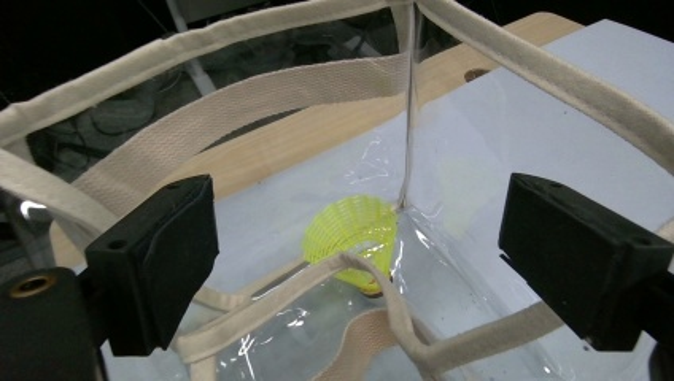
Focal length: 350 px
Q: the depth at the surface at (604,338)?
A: 68 mm
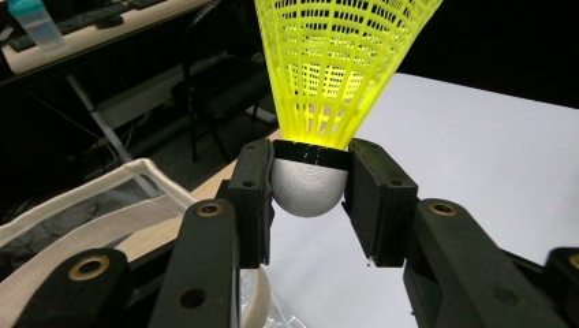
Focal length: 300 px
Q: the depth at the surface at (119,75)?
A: 1515 mm
